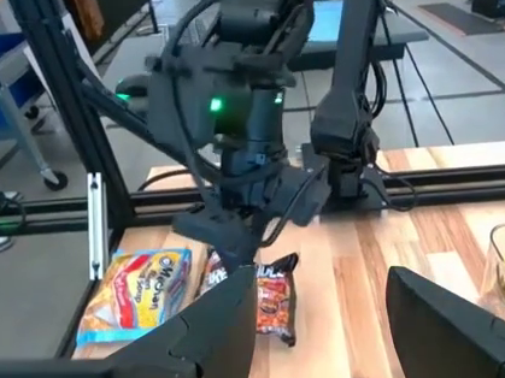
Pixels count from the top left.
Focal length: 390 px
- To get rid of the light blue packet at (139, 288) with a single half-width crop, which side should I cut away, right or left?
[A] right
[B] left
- B
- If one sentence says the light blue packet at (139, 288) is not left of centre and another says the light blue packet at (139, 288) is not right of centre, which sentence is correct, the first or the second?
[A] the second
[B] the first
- A
